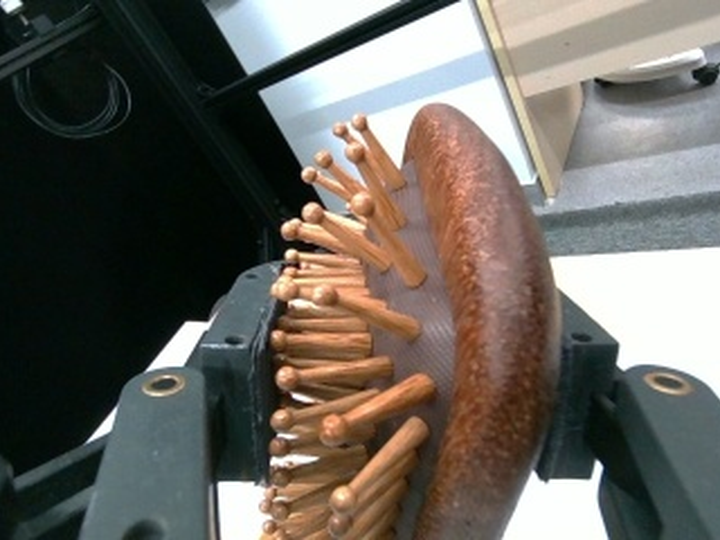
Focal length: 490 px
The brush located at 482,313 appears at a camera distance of 6.3 centimeters.
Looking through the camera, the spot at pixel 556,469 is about 8.3 centimeters away.
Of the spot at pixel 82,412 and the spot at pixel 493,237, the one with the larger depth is the spot at pixel 82,412.
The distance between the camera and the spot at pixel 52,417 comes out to 121.2 centimeters.
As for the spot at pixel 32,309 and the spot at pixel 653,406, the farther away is the spot at pixel 32,309.
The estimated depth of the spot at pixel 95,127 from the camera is 128.0 centimeters.
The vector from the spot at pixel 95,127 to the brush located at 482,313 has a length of 146.8 centimeters.
